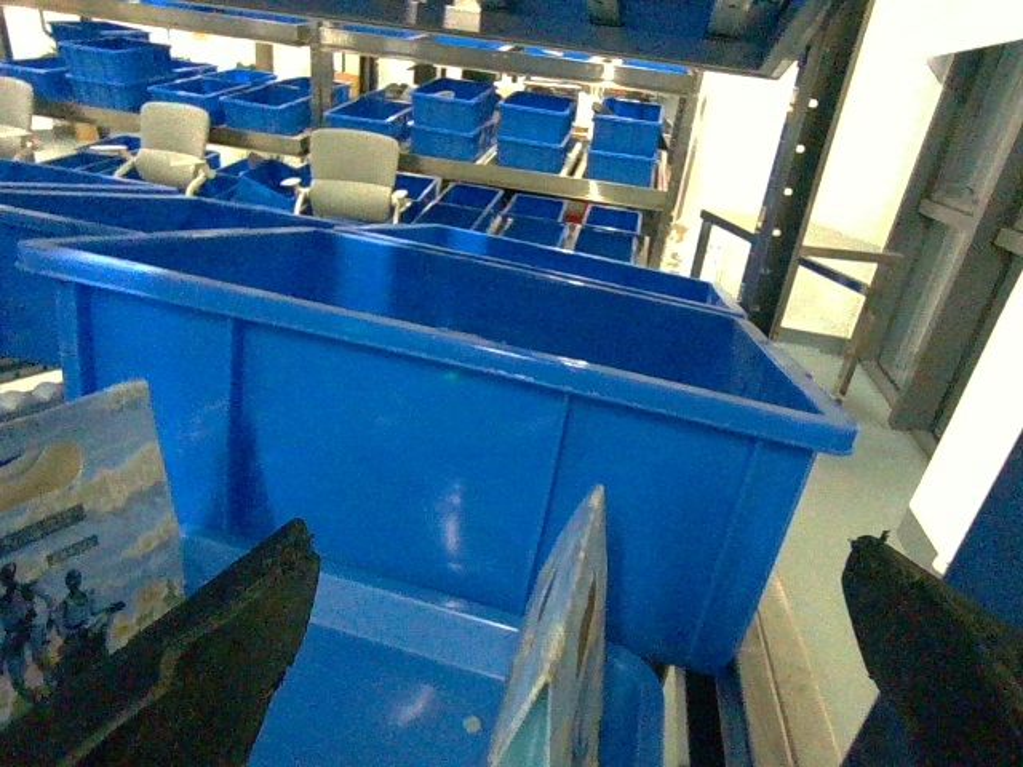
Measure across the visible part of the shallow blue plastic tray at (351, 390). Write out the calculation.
True size ≈ 42.9 cm
Endpoints: (59, 308), (789, 515)
Size in pixels = √((789 - 59)² + (515 - 308)²) = 759 px
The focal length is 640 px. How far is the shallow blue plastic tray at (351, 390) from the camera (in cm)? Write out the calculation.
Depth = focal length · true size / size in pixels = 640 · 42.9 / 759 = 36.2 cm
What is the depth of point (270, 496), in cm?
38.6
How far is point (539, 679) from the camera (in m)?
0.155
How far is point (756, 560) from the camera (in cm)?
34.7
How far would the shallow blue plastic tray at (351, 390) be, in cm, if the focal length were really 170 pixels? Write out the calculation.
Depth = focal length · true size / size in pixels = 170 · 42.9 / 759 = 9.6 cm
